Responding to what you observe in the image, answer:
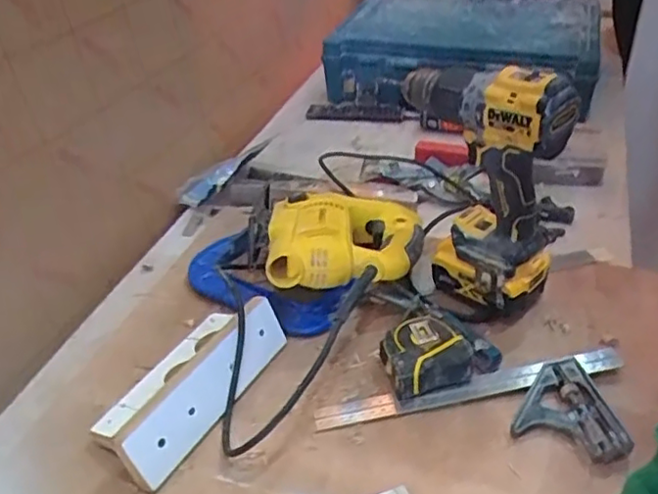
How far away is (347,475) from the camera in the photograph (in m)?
0.554

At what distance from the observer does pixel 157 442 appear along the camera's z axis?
549 millimetres

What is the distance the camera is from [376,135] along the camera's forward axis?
3.748 ft

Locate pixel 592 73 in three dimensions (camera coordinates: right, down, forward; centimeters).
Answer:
(44.9, -29.5, 107.5)

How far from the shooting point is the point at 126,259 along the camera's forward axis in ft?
3.331

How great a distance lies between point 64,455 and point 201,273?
26.6 cm

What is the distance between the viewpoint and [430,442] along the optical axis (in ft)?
1.917

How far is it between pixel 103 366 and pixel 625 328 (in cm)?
55.5

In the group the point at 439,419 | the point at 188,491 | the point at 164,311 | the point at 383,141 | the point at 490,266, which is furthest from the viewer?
the point at 383,141

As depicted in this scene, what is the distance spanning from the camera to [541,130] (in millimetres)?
569

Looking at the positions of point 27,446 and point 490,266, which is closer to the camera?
point 27,446

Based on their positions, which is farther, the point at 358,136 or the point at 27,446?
the point at 358,136

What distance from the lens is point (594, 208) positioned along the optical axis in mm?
893

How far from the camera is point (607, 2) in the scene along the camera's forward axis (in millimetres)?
1650

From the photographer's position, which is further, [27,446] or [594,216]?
[594,216]

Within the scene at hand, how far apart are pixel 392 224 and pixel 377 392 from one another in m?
0.218

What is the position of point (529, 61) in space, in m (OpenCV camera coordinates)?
(0.352, -0.326, 1.110)

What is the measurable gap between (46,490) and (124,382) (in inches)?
5.20

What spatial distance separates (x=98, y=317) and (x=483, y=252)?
0.458 meters

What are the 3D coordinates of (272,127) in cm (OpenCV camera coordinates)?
(-11.2, -23.7, 126.1)

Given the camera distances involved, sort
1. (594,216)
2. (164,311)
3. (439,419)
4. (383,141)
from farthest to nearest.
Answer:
1. (383,141)
2. (594,216)
3. (164,311)
4. (439,419)

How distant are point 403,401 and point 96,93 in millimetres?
635

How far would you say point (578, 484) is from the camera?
1.741ft
